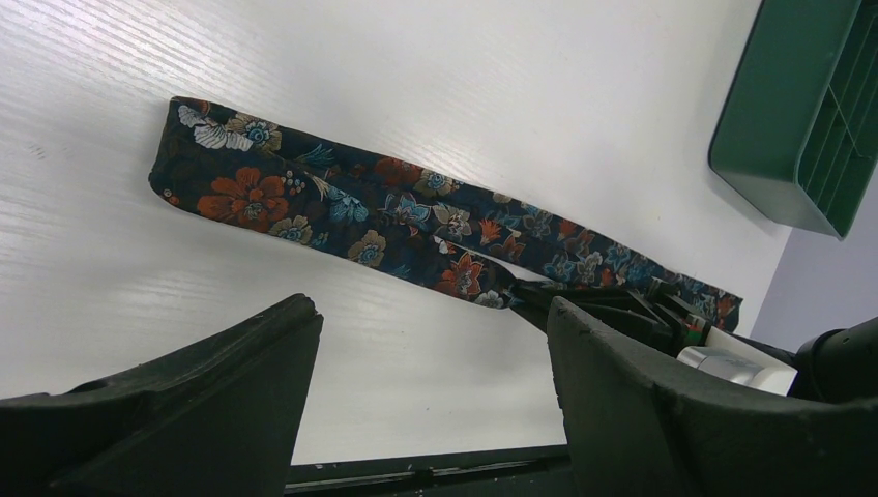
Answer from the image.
fingertip-to-green divided tray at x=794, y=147 distance: 434 mm
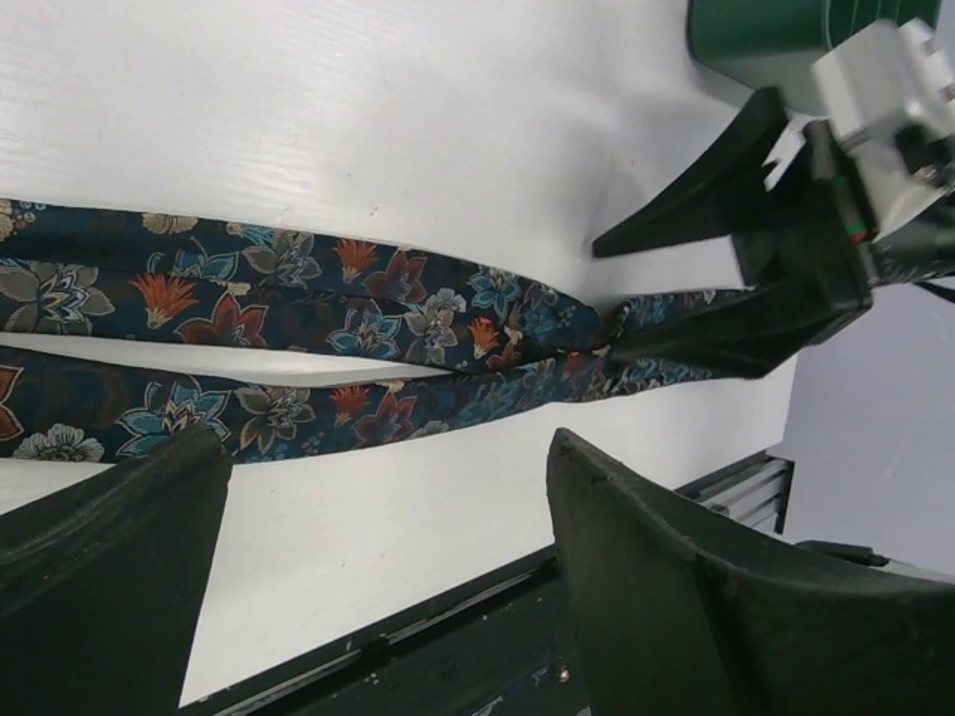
fingertip-to-green divided tray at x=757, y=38 distance: 395 mm
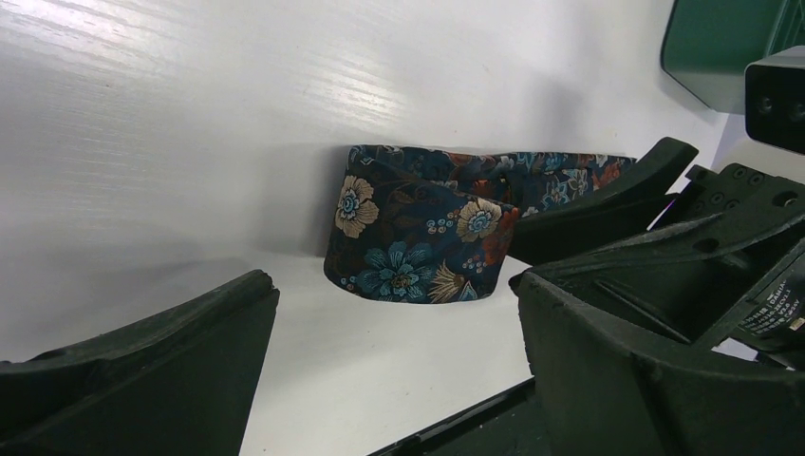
fingertip-to-green divided tray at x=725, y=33 distance: 402 mm
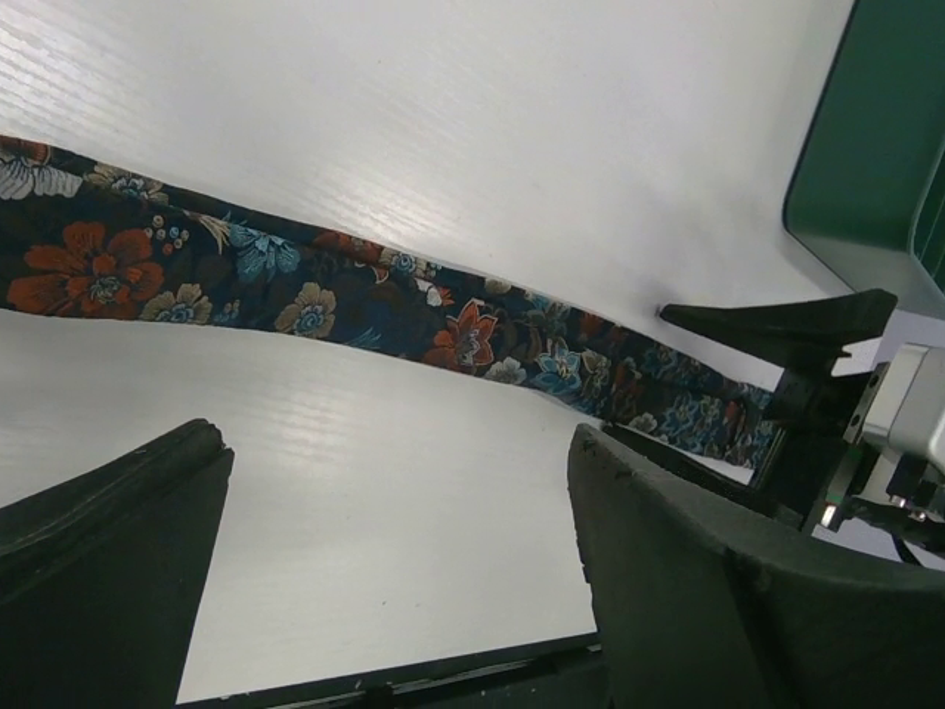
fingertip-to-green divided tray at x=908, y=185 distance: 428 mm
